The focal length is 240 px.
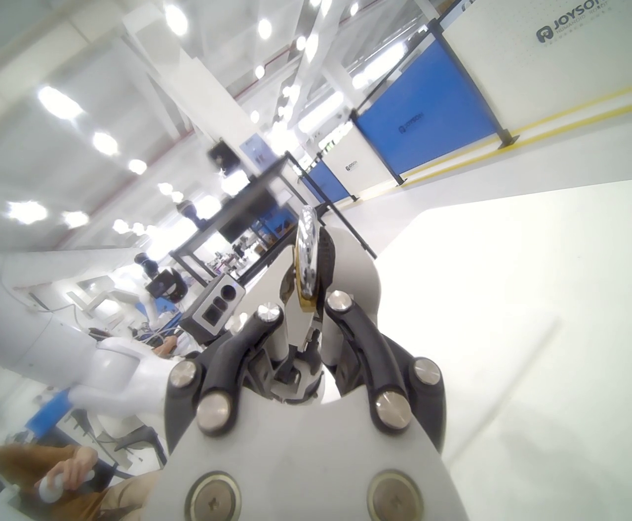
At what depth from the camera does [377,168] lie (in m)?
3.603

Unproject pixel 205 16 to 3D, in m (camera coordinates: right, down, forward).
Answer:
(-1.155, -2.528, 2.400)

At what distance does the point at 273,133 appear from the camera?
16.671ft

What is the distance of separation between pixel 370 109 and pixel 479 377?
3196 mm

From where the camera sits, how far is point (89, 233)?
398.8cm

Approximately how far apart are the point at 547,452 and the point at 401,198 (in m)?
3.119

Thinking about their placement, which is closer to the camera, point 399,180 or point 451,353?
point 451,353

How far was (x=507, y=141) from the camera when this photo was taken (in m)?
1.912

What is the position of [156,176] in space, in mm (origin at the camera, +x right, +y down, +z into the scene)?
(-2745, -1275, 4102)

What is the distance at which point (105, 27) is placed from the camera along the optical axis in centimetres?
168.8

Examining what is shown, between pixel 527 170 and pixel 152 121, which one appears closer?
pixel 527 170

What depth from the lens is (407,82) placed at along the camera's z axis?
2226 mm

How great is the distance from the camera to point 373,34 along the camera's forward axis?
4395 mm

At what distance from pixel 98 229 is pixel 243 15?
13.447ft

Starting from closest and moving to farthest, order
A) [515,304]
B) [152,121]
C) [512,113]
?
[515,304] → [512,113] → [152,121]

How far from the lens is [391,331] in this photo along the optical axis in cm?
41.4

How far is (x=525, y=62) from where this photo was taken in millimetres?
1457

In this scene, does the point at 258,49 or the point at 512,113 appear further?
the point at 258,49

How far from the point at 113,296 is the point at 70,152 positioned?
2333 mm

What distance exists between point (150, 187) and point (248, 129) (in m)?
2.824

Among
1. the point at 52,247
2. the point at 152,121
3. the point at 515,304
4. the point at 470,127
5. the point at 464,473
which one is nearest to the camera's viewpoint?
the point at 464,473

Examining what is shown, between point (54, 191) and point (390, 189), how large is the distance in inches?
185.35

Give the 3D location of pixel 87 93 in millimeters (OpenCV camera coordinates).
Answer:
(-2317, -1601, 2241)
